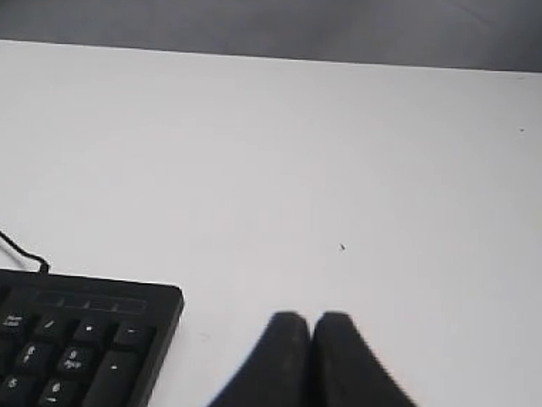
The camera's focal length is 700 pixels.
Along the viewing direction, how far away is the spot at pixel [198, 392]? 34.7 centimeters
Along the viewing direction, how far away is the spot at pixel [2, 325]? 34.7 centimeters
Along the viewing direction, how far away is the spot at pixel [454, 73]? 66.5 centimeters
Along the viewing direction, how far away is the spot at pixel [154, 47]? 96.0 centimeters
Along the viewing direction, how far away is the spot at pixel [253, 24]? 92.5 centimeters
